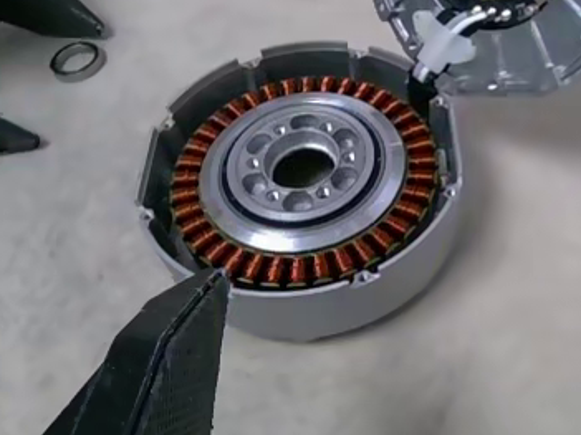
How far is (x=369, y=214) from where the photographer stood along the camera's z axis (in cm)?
16.4

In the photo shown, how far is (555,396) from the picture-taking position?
0.490 feet

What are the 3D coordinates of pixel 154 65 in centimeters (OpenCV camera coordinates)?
(-5.1, -5.8, 25.3)

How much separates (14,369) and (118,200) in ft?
0.192

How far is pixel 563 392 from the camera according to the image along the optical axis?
15.0 cm

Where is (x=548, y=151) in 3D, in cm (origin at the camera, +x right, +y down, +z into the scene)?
(8.0, -2.1, 19.5)

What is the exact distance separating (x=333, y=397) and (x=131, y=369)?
0.093 m

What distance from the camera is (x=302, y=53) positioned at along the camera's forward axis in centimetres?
20.2

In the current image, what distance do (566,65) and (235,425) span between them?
0.118 meters

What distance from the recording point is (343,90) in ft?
0.638

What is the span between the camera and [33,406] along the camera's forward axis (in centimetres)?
17.5

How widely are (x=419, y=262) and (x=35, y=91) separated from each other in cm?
17.0

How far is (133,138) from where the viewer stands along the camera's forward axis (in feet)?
0.756

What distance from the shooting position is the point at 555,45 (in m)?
0.148

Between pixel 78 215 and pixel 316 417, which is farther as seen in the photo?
pixel 78 215

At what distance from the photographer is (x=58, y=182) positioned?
0.731 ft

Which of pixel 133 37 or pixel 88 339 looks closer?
pixel 88 339

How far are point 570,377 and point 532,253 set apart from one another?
3.7 centimetres

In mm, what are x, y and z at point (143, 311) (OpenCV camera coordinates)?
(-19, 12, 90)

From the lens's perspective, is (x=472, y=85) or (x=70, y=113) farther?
(x=70, y=113)

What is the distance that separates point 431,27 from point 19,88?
163 mm
